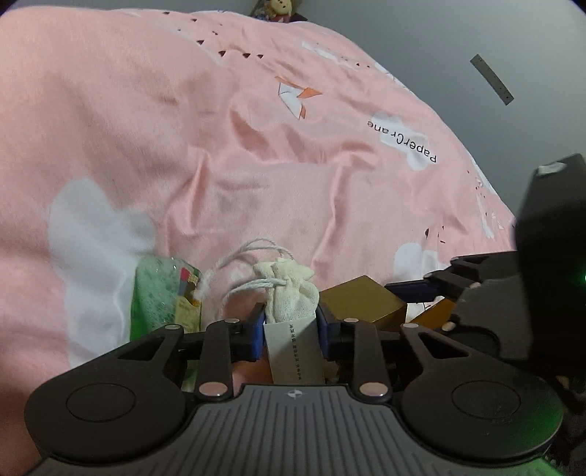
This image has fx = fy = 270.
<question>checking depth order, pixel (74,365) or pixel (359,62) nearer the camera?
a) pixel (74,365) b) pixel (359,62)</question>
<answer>a</answer>
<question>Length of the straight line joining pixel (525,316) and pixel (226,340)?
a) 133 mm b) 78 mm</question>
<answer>a</answer>
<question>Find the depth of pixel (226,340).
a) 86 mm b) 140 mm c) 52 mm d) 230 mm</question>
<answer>a</answer>
